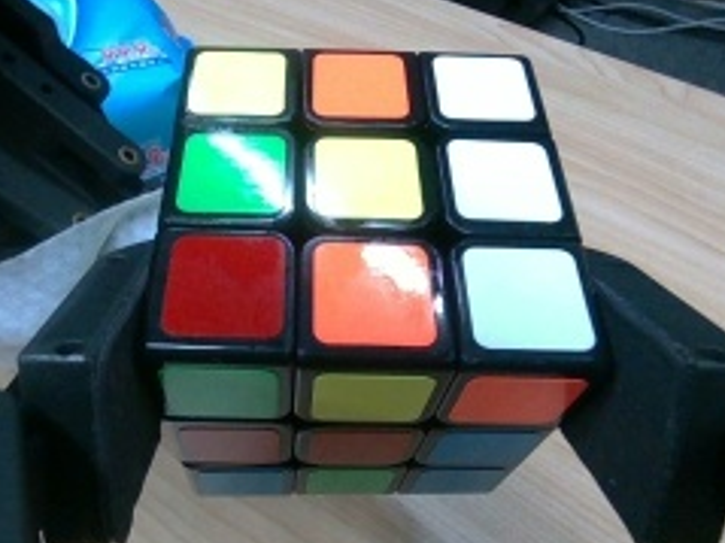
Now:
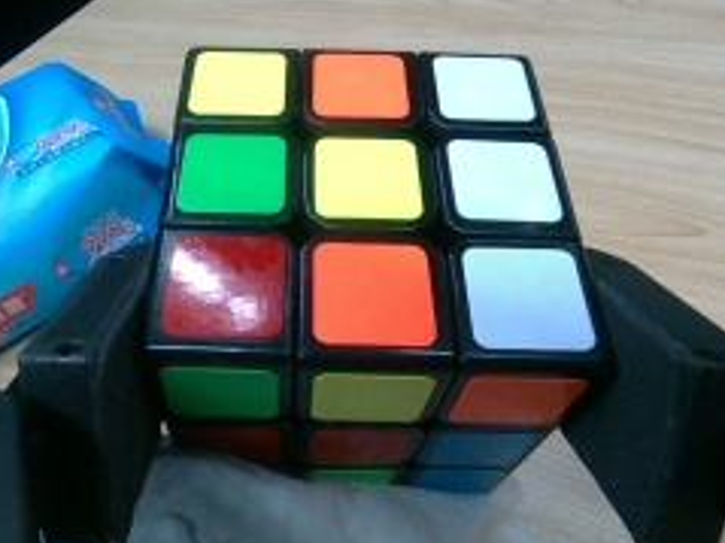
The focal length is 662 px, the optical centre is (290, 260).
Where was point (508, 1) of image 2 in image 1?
[563, 61]
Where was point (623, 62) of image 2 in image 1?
[656, 150]
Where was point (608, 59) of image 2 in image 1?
[643, 143]
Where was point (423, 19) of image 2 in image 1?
[481, 52]
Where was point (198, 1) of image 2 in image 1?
out of view
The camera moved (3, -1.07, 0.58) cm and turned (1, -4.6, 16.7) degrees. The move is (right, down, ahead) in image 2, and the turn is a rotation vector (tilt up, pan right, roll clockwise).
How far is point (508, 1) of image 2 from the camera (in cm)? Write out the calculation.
Same point in image 1: (563, 61)
Lens distortion: small
Corrected for the turn = (563, 61) rotated by (-1, 4.6, -16.7) degrees = (555, -13)
Parallax in x = 555 - 508 = 47 px
Pixels from centre = 555 - 290 = 265 px
Depth = (focal length * move right - pixels from centre * move ahead) / parallax = (662 * 3 - 265 * 0.58) / 47 = (1986 - 153.7) / 47 = 1832.3 / 47 = 39.0 cm
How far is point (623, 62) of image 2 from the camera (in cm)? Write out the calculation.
Same point in image 1: (656, 150)
Lens distortion: small
Corrected for the turn = (656, 150) rotated by (-1, 4.6, -16.7) degrees = (678, 44)
Parallax in x = 678 - 623 = 55 px
Pixels from centre = 678 - 290 = 388 px
Depth = (focal length * move right - pixels from centre * move ahead) / parallax = (662 * 3 - 388 * 0.58) / 55 = (1986 - 225.04) / 55 = 1760.96 / 55 = 32.0 cm
